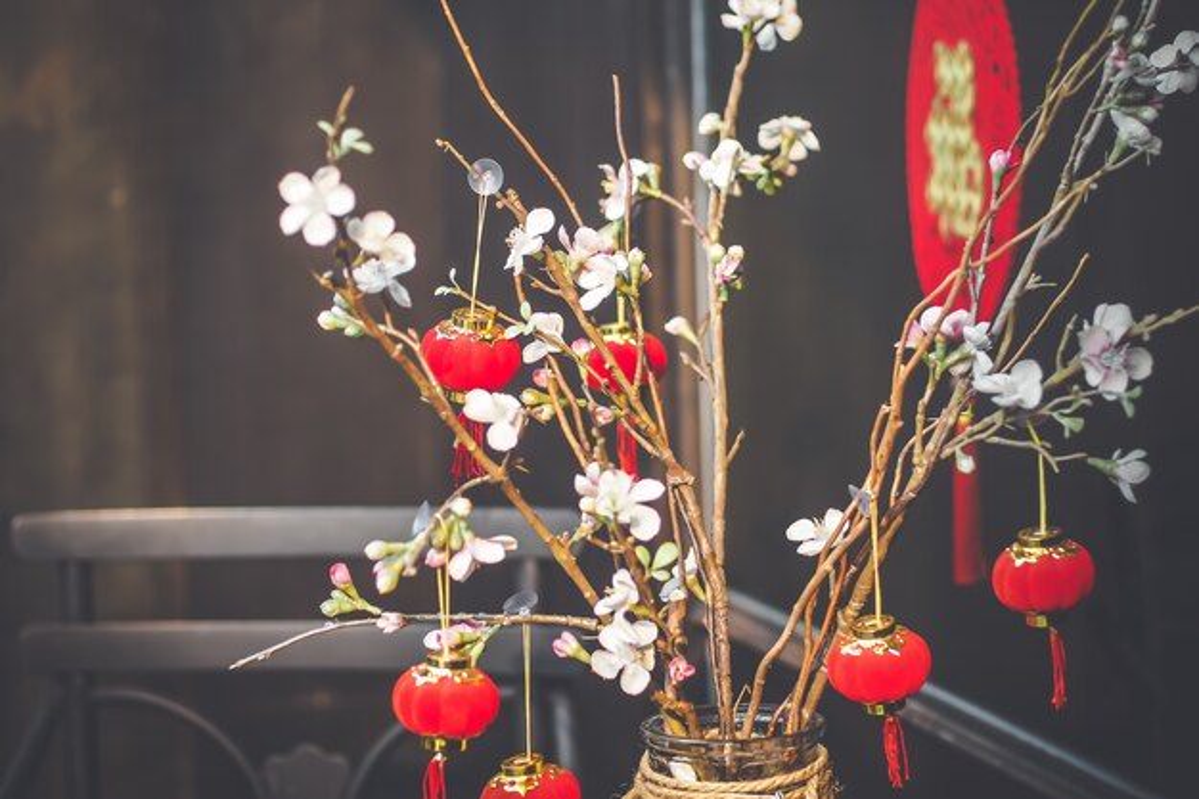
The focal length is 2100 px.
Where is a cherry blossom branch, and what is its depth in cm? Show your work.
Position in the image: (422, 619)
Edges: (230, 665), (594, 619)
Size in the image = sqrt((594 - 230)**2 + (665 - 619)**2) = 367 px
Real size ~ 14.5 cm
Distance from the camera = focal length * real size / size in the image = 2100 * 14.5 / 367 = 83.0 cm
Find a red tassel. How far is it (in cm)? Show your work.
Position in the image: (968, 512)
Edges: (966, 410), (968, 585)
Size in the image = sqrt((968 - 966)**2 + (585 - 410)**2) = 175 px
Real size ~ 9.7 cm
Distance from the camera = focal length * real size / size in the image = 2100 * 9.7 / 175 = 116.4 cm
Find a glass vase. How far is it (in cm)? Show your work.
Position in the image: (730, 750)
Edges: (646, 752), (818, 746)
Size in the image = sqrt((818 - 646)**2 + (752 - 746)**2) = 172 px
Real size ~ 6.8 cm
Distance from the camera = focal length * real size / size in the image = 2100 * 6.8 / 172 = 83.0 cm
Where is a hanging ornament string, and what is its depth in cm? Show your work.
Position in the image: (483, 188)
Edges: (472, 317), (487, 159)
Size in the image = sqrt((487 - 472)**2 + (317 - 159)**2) = 159 px
Real size ~ 6.4 cm
Distance from the camera = focal length * real size / size in the image = 2100 * 6.4 / 159 = 84.5 cm
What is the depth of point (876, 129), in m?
1.31
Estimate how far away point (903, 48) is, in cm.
125.8
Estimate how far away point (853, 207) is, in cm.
135.7
